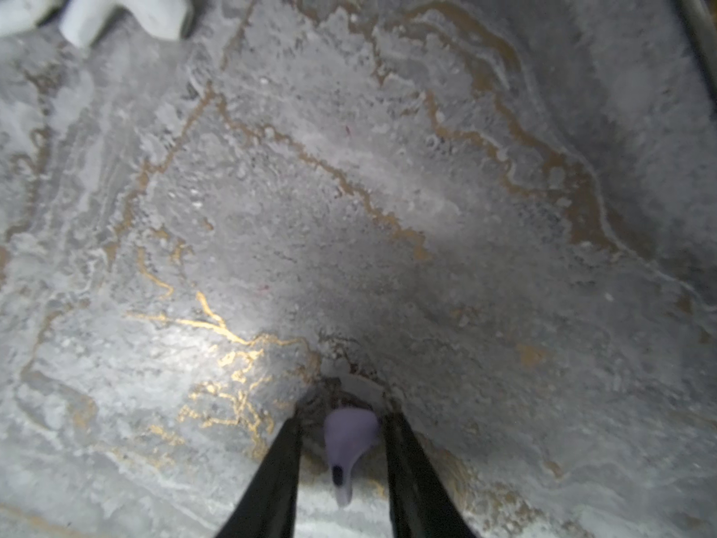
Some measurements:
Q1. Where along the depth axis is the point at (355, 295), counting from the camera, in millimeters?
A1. Its depth is about 91 mm.

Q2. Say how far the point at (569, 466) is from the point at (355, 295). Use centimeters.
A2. Best guess: 9 cm.

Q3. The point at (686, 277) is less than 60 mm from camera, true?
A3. Nope

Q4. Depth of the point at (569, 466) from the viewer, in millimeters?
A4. 104 mm.

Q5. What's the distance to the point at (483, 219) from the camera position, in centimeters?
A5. Around 9 cm.

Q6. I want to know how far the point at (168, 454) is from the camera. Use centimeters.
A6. Looks like 10 cm.

